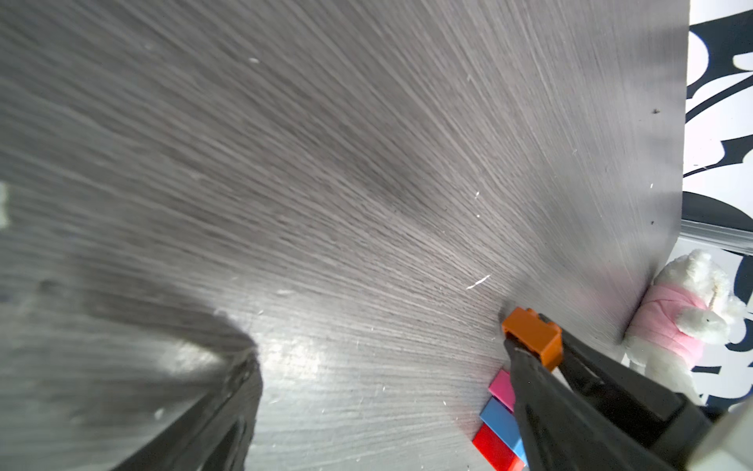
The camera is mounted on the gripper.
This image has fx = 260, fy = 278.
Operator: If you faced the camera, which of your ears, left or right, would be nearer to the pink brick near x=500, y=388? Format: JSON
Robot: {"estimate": "left"}
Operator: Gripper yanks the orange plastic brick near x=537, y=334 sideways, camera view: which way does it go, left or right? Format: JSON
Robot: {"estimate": "left"}
